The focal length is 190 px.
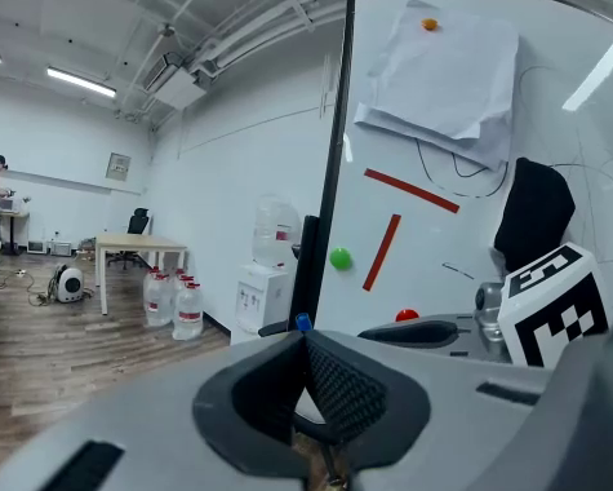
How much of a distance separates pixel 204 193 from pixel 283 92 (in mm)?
1394

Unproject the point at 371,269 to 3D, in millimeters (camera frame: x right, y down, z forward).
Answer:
(84, 31, 248)

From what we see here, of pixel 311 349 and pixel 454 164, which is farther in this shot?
pixel 454 164

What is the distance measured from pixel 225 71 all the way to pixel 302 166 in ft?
7.448

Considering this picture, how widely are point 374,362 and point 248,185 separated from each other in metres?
1.814

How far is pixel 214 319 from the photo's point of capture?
6.306 ft

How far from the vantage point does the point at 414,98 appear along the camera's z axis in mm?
209

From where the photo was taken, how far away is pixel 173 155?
264.1 cm

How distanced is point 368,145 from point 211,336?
2070mm

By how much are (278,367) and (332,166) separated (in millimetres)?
267

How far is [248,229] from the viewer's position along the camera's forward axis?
5.476 ft

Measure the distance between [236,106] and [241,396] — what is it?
100.58 inches

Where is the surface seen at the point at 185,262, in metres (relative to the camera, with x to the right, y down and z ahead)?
(-1.554, 0.236, 2.256)

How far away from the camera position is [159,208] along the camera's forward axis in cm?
280.7

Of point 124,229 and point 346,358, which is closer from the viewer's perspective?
point 346,358

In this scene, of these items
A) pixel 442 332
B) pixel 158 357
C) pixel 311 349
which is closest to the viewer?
pixel 311 349

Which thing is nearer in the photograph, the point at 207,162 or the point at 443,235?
the point at 443,235

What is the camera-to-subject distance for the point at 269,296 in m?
1.196

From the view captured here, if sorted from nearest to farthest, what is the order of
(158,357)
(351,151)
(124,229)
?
(351,151)
(158,357)
(124,229)

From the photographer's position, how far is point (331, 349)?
84 mm

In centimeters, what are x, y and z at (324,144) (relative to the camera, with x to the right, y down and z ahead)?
(13.5, -73.9, 131.6)

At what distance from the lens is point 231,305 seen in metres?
1.773

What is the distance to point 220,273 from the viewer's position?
1.869 meters
